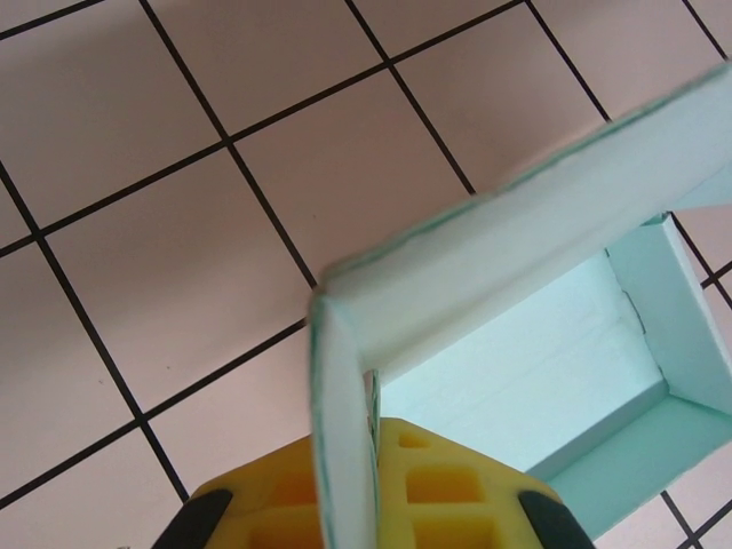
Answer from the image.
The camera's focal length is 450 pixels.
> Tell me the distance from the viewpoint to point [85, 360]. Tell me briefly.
Depth: 20.6 cm.
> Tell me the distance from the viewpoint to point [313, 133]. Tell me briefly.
Depth: 23.9 cm.
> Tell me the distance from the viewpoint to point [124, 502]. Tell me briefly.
Depth: 19.9 cm.
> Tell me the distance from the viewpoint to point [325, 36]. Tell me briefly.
Depth: 24.9 cm.
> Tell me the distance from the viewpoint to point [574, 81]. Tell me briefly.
Depth: 26.7 cm.
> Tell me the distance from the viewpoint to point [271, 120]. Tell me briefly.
Depth: 23.7 cm.
